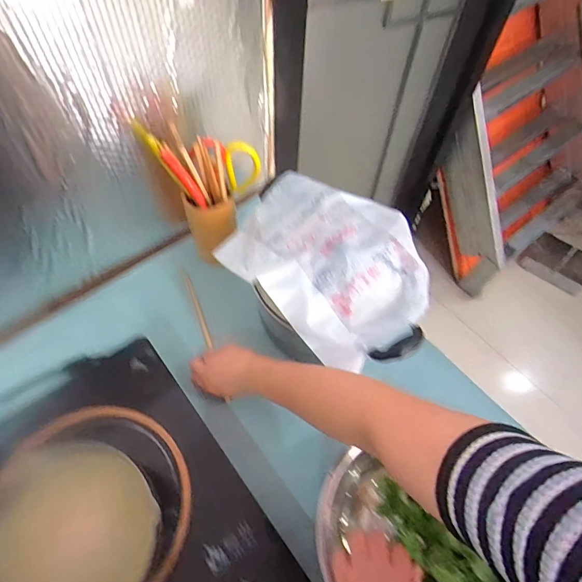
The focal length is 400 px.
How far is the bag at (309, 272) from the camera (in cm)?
59.0
